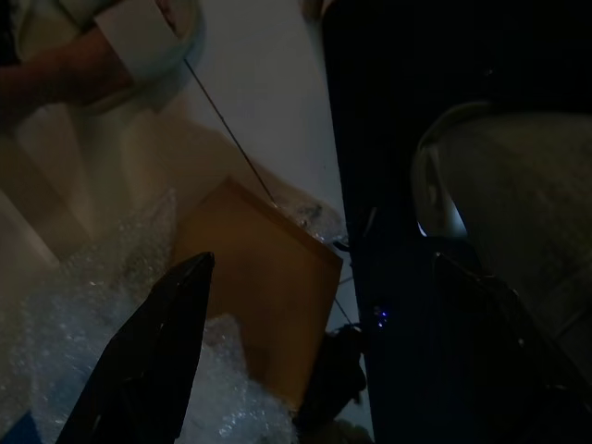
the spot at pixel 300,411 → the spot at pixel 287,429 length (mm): 30
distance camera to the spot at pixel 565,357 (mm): 70
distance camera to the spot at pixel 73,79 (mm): 541
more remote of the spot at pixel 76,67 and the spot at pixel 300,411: spot at pixel 76,67
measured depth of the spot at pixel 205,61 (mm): 616
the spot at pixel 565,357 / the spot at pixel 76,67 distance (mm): 634
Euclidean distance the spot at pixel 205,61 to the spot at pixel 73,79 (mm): 196
